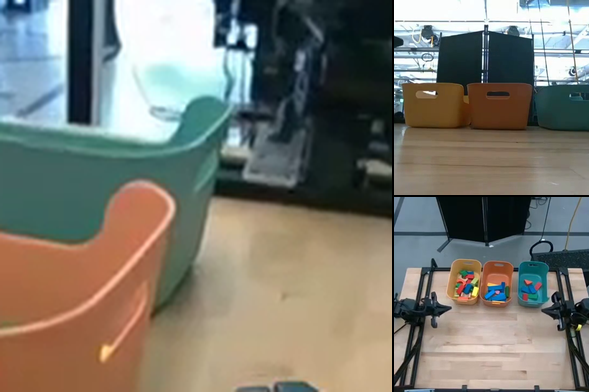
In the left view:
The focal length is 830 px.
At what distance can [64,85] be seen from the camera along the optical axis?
4272 mm

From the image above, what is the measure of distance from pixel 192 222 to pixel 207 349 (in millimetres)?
98

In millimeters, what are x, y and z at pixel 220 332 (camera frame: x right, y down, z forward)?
(16, 88, 523)

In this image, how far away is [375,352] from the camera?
0.509 m

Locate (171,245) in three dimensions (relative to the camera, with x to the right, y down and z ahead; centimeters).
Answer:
(-1.6, 3.4, 54.5)

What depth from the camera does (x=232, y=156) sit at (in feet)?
2.676

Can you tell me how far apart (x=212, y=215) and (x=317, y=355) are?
0.240 m

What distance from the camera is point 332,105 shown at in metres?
0.745

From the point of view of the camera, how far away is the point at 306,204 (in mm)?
750

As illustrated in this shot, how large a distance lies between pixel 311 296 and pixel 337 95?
0.726 ft

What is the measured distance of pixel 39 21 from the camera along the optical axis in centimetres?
532.3

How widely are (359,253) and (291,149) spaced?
204mm

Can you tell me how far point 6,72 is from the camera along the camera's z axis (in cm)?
440.0

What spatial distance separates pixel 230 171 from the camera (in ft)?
2.575

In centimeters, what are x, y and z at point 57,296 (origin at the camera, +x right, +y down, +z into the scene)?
(-7.8, 5.7, 46.0)

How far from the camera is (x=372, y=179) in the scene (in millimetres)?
794
